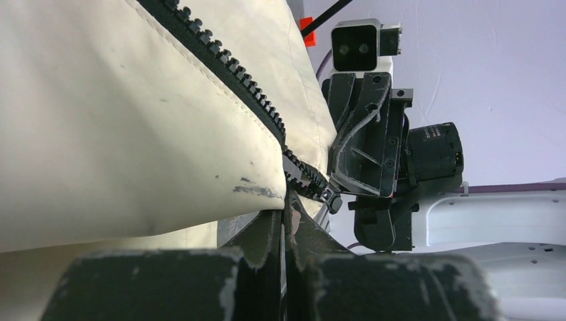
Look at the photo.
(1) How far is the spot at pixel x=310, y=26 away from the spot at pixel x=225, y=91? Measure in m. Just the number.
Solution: 0.438
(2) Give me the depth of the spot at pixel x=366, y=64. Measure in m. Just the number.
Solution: 0.263
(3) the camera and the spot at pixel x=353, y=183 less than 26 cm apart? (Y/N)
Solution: Y
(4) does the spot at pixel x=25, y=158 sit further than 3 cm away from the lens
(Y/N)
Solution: Y
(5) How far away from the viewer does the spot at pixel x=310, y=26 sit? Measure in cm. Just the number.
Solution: 47.8
